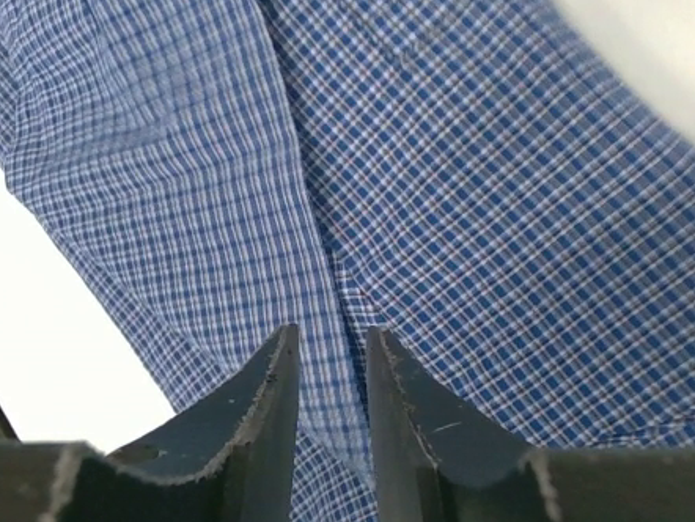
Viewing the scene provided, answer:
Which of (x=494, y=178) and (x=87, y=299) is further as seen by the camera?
(x=87, y=299)

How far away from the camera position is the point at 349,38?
9.77 inches

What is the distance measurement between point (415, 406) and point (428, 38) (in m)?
0.18

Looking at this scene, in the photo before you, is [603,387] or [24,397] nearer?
[603,387]

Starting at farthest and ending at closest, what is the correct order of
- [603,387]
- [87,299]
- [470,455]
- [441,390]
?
[87,299] > [603,387] > [441,390] > [470,455]

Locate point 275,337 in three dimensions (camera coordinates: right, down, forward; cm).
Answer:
(-1.6, 1.6, 13.3)

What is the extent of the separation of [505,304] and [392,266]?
0.05 m

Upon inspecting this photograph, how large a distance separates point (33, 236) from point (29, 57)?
99 millimetres

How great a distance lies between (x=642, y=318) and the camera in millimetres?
219

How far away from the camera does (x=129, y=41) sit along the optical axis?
0.894ft

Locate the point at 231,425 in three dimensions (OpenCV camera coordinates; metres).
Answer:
(-0.016, 0.023, 0.086)

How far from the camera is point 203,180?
0.904 ft

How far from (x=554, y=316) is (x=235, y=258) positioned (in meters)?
0.14

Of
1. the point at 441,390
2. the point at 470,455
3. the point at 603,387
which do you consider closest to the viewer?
the point at 470,455

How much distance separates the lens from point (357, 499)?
0.27 metres

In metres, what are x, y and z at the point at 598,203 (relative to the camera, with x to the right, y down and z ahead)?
(0.091, -0.021, 0.223)

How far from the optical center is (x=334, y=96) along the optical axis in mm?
253

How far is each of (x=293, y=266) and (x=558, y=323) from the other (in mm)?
109

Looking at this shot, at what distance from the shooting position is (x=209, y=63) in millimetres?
261

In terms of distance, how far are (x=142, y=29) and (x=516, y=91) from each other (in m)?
0.16

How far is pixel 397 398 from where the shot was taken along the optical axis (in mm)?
98

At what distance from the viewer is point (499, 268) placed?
0.774 ft
